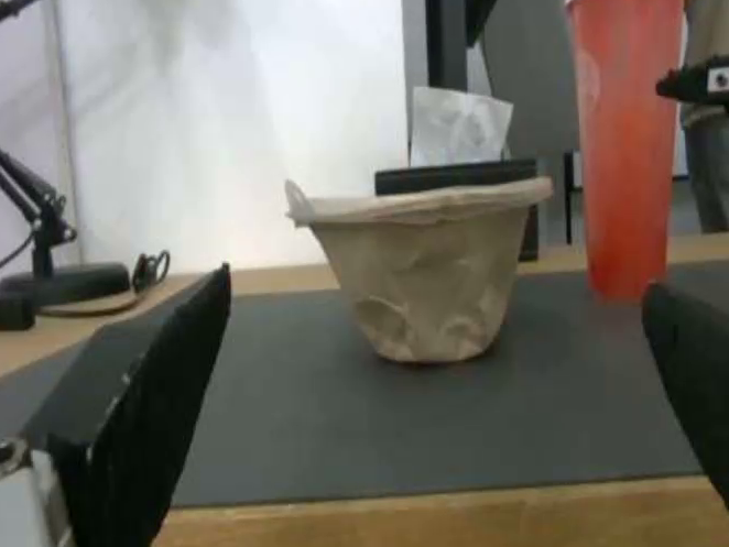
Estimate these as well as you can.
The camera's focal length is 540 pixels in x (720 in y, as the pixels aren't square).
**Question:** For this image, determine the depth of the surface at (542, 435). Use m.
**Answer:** 0.198m.

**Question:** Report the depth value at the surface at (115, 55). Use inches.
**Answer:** 33.8in.

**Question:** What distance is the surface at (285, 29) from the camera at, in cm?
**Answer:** 83.2cm.

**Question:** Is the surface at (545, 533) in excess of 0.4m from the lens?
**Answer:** No.

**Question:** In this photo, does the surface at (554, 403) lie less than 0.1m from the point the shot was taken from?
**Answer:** No.

